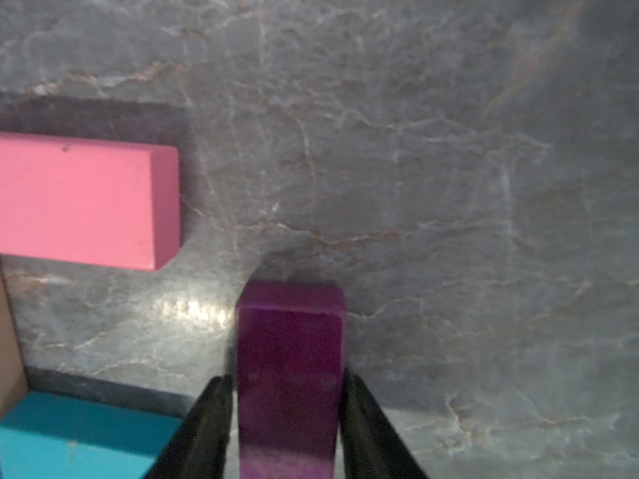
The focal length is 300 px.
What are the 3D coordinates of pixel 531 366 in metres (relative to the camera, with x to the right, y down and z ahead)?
(0.062, 0.035, 0.099)

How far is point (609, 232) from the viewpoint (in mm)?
88

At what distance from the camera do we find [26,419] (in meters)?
0.089

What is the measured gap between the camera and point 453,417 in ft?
0.343

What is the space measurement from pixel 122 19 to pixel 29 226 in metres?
0.054

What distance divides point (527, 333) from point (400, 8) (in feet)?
0.292

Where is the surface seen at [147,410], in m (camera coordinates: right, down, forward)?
(-0.062, 0.057, 0.102)

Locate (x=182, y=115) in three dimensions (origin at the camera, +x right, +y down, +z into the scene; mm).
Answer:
(-36, -31, 74)

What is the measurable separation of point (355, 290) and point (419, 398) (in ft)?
0.134

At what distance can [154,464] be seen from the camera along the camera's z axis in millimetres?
61

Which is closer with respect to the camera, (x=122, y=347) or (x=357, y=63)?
(x=357, y=63)

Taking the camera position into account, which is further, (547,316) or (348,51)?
(547,316)

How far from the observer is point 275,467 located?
0.296 feet

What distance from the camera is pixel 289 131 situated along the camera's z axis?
3.03 inches

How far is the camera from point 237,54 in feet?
0.233

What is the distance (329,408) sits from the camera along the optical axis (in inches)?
3.34

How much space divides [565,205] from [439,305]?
0.039m

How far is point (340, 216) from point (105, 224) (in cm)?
6.0

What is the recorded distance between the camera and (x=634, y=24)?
2.93 inches
